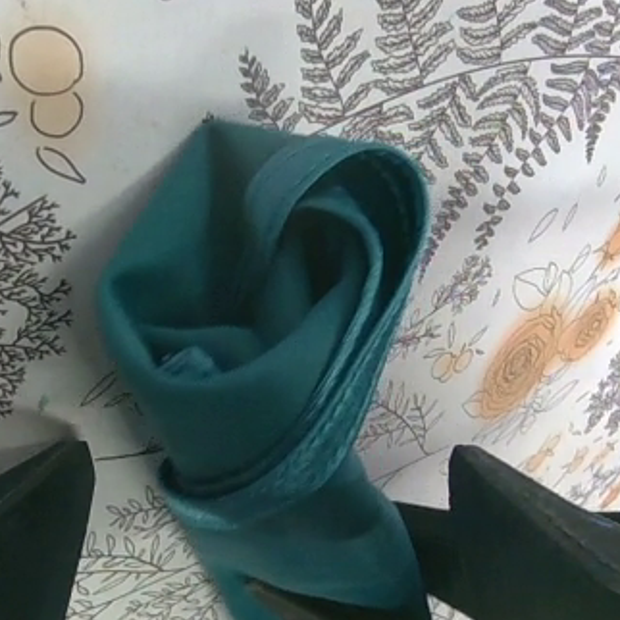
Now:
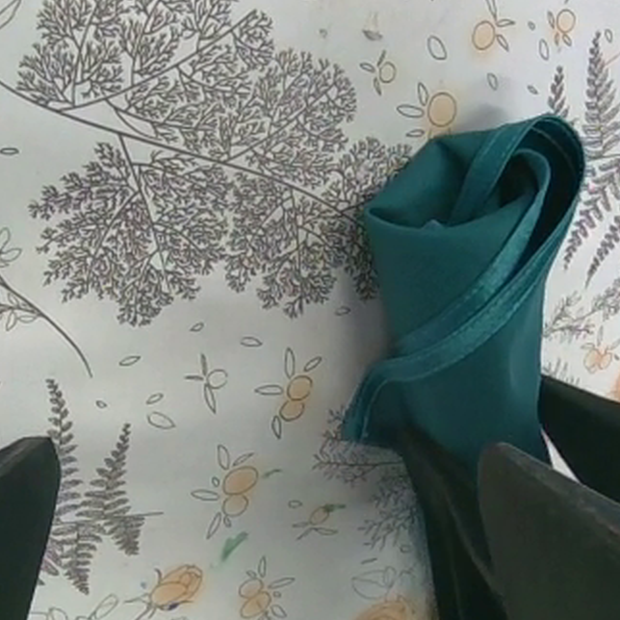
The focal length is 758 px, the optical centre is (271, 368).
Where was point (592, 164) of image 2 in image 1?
[405, 104]
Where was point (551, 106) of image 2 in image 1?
[307, 16]
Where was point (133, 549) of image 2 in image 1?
out of view
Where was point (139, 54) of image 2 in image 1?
out of view
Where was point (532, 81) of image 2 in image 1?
out of view
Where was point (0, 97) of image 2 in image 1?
out of view
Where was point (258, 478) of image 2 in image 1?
out of view
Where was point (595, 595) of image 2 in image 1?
on the gripper
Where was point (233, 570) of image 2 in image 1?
out of view
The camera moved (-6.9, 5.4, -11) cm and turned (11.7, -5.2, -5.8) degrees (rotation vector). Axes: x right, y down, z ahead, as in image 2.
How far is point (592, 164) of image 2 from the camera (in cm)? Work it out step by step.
Same point in image 1: (405, 104)
Lens distortion: small
Corrected for the turn = (405, 104) rotated by (-11.7, 5.2, 5.8) degrees = (487, 282)
Parallax in y = 282 - 164 = 118 px
Pixels from centre = 282 - 368 = -86 px
Depth = (focal length * move down - pixels from centre * move ahead) / parallax = (758 * 5.4 - (-86) * (-11)) / 118 = (4093.2 - 946) / 118 = 3147.2 / 118 = 26.7 cm
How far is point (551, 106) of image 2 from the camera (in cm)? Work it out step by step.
Same point in image 1: (307, 16)
Lens distortion: small
Corrected for the turn = (307, 16) rotated by (-11.7, 5.2, 5.8) degrees = (398, 196)
Parallax in x = 398 - 551 = -153 px
Pixels from centre = 398 - 271 = 127 px
Depth = (focal length * move right - pixels from centre * move ahead) / parallax = (758 * (-6.9) - 127 * (-11)) / (-153) = (-5230.2 - (-1397)) / (-153) = -3833.2 / (-153) = 25.1 cm
